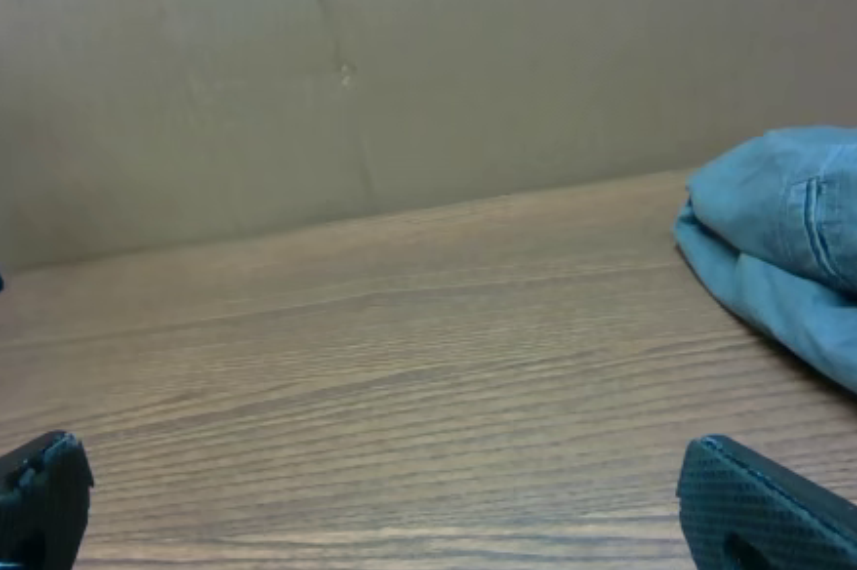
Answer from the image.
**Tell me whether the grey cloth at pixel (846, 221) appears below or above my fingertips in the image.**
above

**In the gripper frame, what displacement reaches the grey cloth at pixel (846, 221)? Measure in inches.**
right: 9.2 inches, down: 2.1 inches, forward: 8.7 inches

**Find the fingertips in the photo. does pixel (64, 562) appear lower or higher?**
lower

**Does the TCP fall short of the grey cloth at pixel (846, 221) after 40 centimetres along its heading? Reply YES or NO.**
NO

